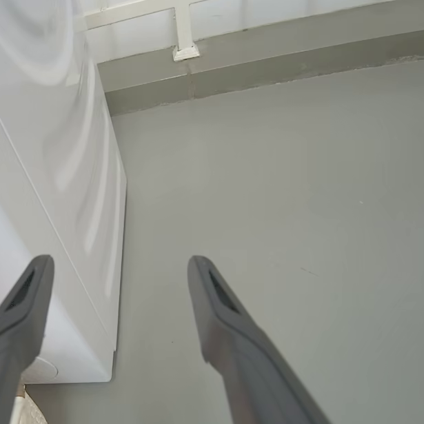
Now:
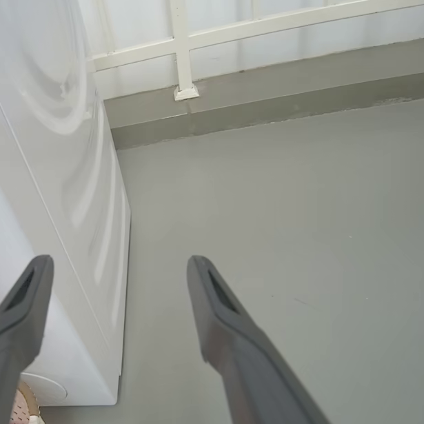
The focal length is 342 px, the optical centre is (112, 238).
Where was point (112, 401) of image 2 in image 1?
[106, 378]
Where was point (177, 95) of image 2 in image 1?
[176, 55]
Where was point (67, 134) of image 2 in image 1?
[49, 84]
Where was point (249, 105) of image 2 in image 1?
[254, 64]
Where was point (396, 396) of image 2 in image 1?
[410, 372]
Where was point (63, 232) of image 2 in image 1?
[44, 195]
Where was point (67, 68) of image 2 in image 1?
[48, 7]
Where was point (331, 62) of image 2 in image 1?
[341, 18]
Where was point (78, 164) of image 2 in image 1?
[64, 120]
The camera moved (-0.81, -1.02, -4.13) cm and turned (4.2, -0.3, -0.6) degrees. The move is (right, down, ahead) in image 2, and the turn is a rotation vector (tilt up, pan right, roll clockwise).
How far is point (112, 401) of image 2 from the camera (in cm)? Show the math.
Match in image 1: (106, 378)
Lens distortion: small
Without the rotation = (106, 378) rotated by (-4.2, 0.3, 0.6) degrees = (106, 408)
Disparity in y = 408 − 401 = 7 px, too small to triangulate
Estimated depth ≈ 47.1 cm
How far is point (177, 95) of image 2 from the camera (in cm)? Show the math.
Match in image 1: (176, 55)
Lens distortion: small
Without the rotation = (176, 55) rotated by (-4.2, 0.3, 0.6) degrees = (177, 87)
Disparity in y = 87 − 95 = -8 px, too small to triangulate
Estimated depth ≈ 110.6 cm
